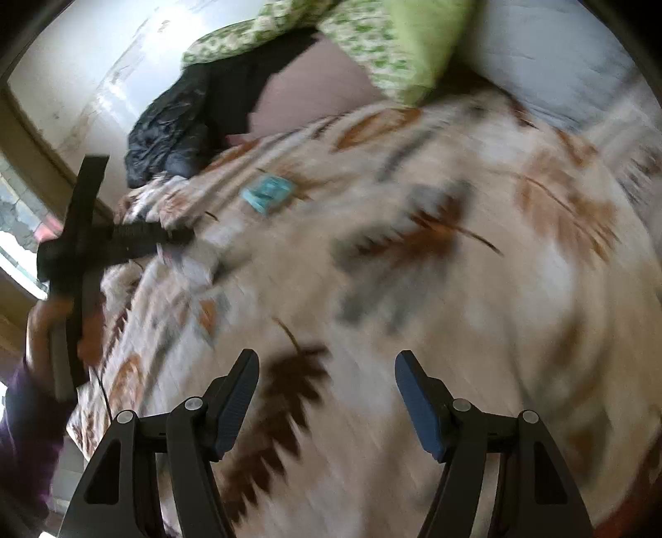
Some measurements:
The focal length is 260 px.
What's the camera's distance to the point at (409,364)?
10.1 cm, roughly.

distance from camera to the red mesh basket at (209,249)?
I can't spot any red mesh basket.

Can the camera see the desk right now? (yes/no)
No.

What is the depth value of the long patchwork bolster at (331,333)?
I can't find the long patchwork bolster in this picture.

